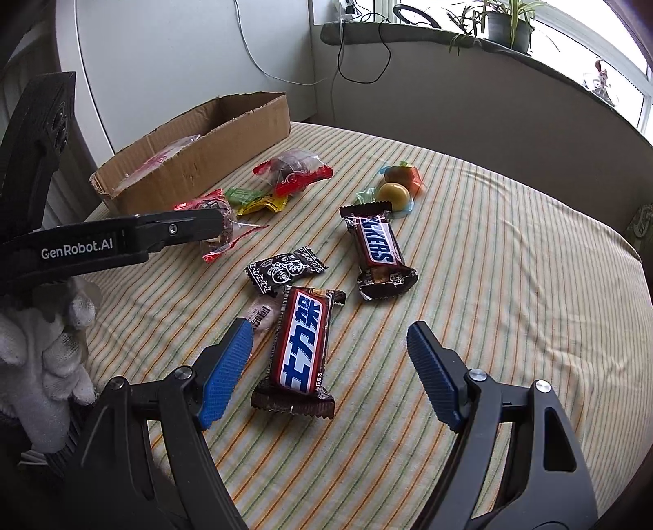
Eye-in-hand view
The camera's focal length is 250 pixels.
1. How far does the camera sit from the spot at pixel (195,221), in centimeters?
Maybe 12.6 centimeters.
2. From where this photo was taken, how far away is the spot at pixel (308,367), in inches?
I'd estimate 4.4 inches.
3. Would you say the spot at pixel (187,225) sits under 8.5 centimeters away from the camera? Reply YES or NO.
NO
